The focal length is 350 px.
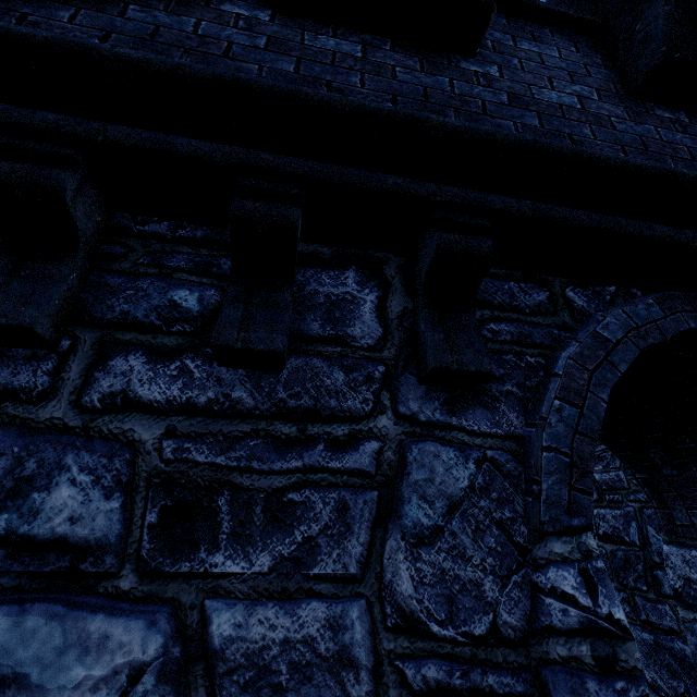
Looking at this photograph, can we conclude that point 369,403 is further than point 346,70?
No

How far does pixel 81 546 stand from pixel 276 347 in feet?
3.35

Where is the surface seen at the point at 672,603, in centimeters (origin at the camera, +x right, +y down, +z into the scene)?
(478, 377, 514)

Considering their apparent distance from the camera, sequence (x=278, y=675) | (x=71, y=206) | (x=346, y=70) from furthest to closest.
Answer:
(x=346, y=70), (x=71, y=206), (x=278, y=675)

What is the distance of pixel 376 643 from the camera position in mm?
1328

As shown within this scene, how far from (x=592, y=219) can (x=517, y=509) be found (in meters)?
1.62

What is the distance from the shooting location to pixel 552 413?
1.78 meters

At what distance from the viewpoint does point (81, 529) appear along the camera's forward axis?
1.31m

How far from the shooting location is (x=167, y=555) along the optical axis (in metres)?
1.32

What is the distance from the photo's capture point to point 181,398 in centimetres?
157

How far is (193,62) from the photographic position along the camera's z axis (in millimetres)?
1779

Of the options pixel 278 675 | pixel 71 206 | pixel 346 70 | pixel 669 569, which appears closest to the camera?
pixel 278 675

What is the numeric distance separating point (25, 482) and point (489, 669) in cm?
193

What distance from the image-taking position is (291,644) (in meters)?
1.28

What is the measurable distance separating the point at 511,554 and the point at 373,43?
2.94 m

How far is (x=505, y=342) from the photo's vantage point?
79.4 inches

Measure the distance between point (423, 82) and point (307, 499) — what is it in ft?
7.89

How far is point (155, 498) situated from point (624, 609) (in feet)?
26.0

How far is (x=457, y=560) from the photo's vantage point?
4.92ft

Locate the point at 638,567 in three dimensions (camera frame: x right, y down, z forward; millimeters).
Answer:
(4724, 3572, 5672)

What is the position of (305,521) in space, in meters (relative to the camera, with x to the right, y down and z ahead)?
(-0.18, 0.72, 1.46)

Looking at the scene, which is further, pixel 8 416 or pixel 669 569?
pixel 669 569
